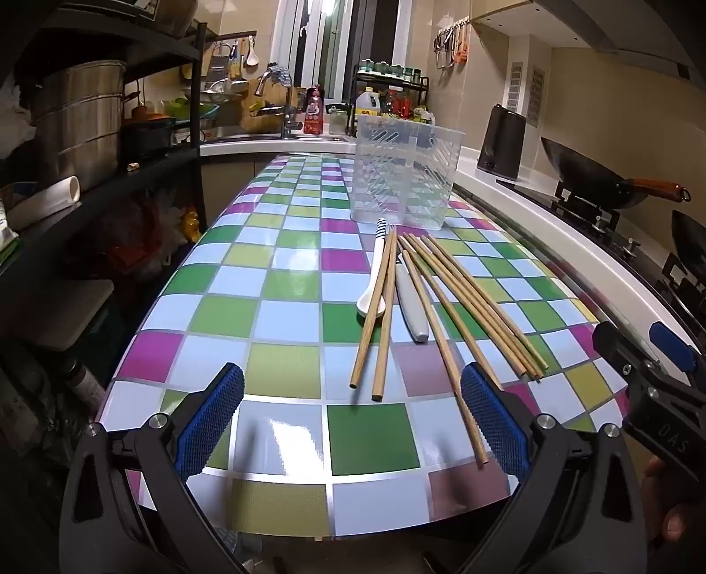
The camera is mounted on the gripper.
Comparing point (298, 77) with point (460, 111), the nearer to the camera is point (460, 111).
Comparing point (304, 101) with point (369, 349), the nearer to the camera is point (369, 349).
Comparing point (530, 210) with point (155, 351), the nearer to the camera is point (155, 351).
